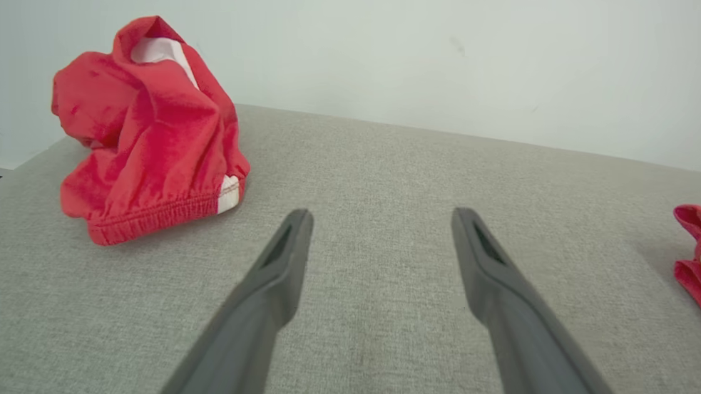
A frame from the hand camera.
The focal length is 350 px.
closer one? the surface at column 239, row 195 / the surface at column 254, row 171
Return JSON.
Answer: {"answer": "surface at column 239, row 195"}
Estimate the distance from the camera to the surface at column 62, row 95. In centimeters, please. Return JSON.
Answer: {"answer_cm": 26}
Would the surface at column 605, row 125 be more than 100 cm from the camera in this shot? Return JSON.
Answer: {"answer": false}
i need the depth for the surface at column 128, row 266
In centimeters, please. Return JSON.
Answer: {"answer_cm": 23}
Is the surface at column 418, row 17 nearer the camera than the surface at column 313, row 108 is? Return JSON.
Answer: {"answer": true}
